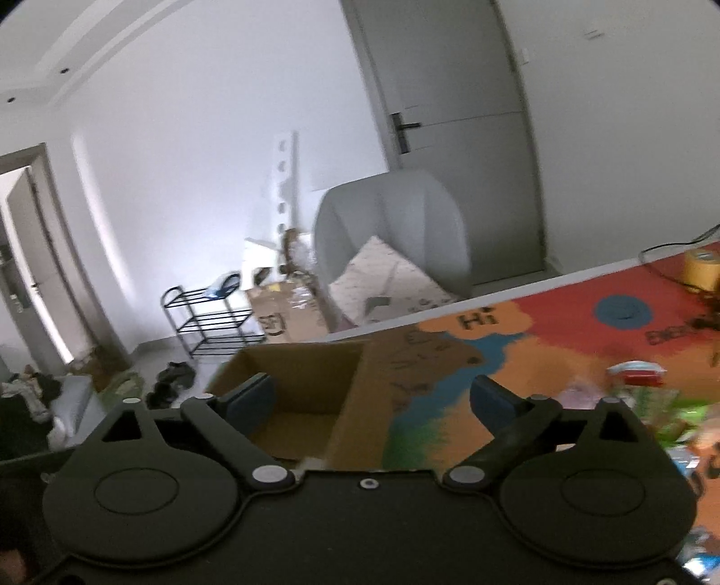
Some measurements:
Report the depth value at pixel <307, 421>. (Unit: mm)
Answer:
363 millimetres.
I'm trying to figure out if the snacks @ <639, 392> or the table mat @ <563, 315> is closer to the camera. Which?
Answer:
The snacks.
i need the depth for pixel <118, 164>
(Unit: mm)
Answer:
1727 millimetres.
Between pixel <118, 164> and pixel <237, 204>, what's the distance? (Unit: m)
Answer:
1.042 metres.
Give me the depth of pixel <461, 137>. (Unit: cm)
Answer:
167.1 centimetres.
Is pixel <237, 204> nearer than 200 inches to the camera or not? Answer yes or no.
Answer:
Yes.
